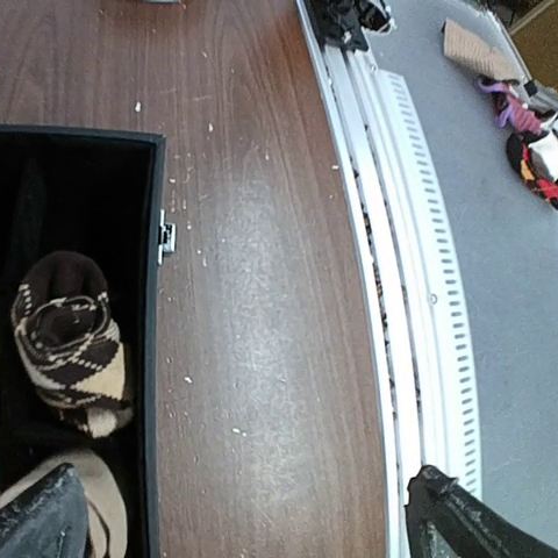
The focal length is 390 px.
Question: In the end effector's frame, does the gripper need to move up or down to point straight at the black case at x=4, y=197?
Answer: Up.

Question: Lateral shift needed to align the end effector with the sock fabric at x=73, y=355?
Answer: Left 8.0 centimetres.

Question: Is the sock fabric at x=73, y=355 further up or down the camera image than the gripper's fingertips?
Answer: Up.

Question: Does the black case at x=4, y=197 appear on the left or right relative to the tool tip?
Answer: Left.

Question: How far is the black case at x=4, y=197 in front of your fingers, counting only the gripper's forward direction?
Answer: 18.1 centimetres.

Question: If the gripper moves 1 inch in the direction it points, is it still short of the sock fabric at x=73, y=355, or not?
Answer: Yes.

